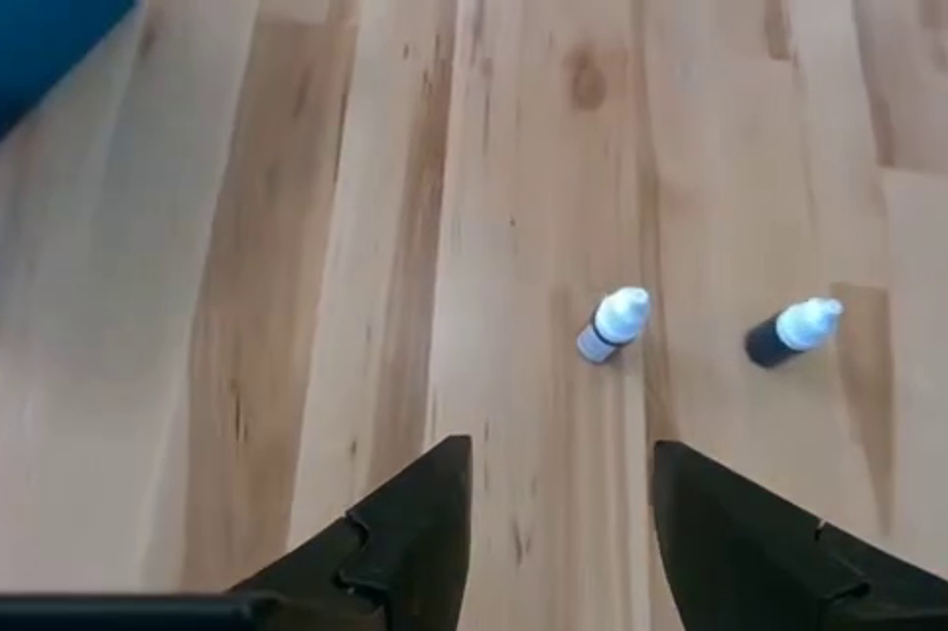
How far do the fingertips need to slide left or right to match up with the bottle at (619, 316) in cm?
right: 2.7 cm
Along the gripper's pointing direction, how far is the fingertip plane from the bottle at (619, 316) in cm?
12.8 cm
